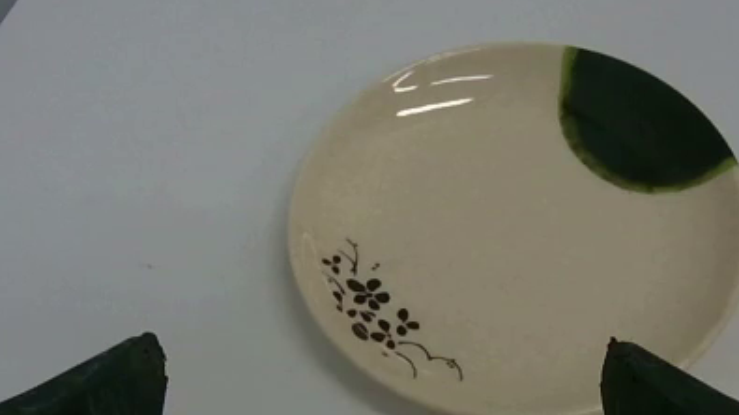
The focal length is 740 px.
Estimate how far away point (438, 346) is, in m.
0.238
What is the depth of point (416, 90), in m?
0.288
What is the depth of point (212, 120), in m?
0.301
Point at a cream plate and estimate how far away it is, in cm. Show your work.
Position in the image: (513, 204)
Opposite edges: (326, 332), (713, 127)
Size in pixels = √((713 − 326)² + (332 − 127)²) = 438 px
Physical size ≈ 15.1 cm
Distance from the camera = focal length × physical size ÷ size in pixels = 740 × 15.1 ÷ 438 = 25.5 cm
